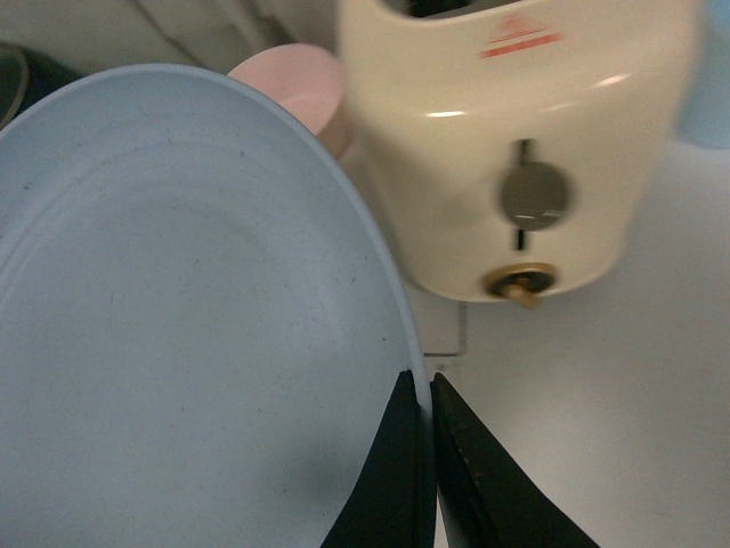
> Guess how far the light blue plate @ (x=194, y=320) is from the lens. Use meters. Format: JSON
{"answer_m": 0.139}
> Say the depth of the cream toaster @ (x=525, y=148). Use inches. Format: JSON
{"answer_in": 6.3}
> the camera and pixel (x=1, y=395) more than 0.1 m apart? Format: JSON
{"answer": true}
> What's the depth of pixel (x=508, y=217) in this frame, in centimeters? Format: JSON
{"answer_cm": 15.7}
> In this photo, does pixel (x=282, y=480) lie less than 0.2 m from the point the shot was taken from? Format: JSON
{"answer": true}
